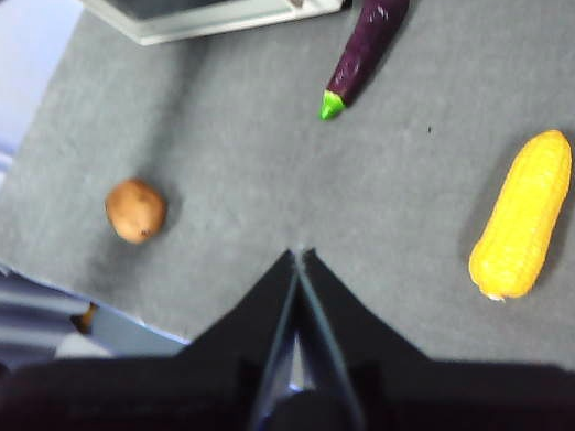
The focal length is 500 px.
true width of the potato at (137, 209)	8.2 cm.
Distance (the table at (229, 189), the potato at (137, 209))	11.0 cm.
